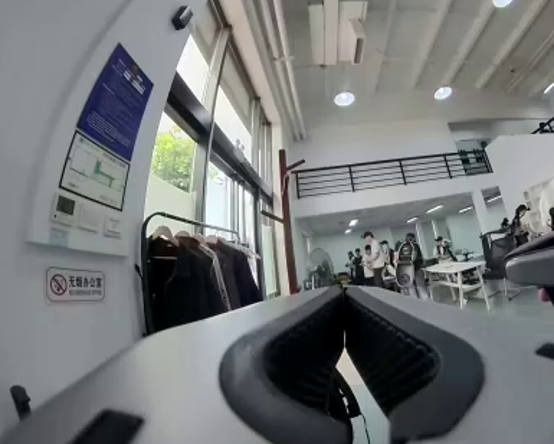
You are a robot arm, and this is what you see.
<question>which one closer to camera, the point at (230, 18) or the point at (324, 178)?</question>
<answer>The point at (230, 18)</answer>
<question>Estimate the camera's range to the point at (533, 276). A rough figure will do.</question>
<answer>About 0.1m</answer>
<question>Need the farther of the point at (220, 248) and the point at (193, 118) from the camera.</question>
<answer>The point at (193, 118)</answer>
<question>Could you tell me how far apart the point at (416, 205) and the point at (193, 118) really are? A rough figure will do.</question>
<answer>About 5.3m</answer>
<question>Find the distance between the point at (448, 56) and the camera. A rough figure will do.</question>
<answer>About 3.4m</answer>
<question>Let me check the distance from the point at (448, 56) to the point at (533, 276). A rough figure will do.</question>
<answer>About 6.6m</answer>
